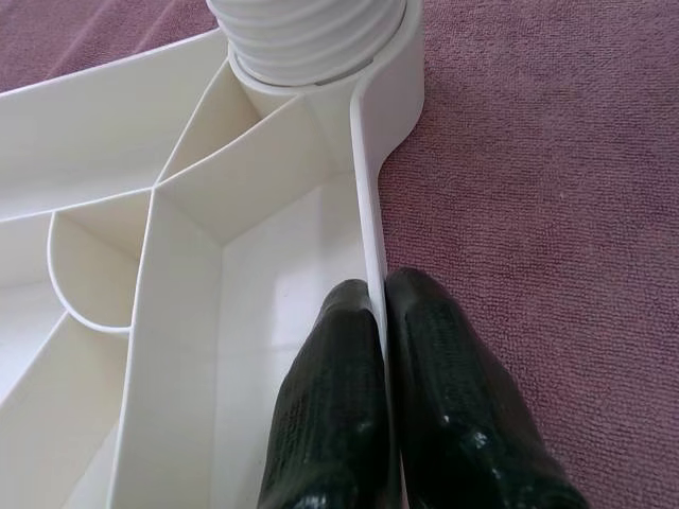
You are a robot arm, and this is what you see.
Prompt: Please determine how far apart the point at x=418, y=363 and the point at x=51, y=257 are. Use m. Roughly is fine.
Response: 0.12 meters

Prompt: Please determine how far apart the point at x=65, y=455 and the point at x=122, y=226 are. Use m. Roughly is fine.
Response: 0.07 meters

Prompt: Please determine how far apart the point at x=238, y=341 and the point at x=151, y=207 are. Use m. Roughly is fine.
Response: 0.05 meters

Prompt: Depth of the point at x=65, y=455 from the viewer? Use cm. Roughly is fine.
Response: 12 centimeters

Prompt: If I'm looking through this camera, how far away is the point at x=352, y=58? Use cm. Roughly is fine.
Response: 11 centimeters

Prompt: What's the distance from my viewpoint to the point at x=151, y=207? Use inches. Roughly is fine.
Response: 5 inches

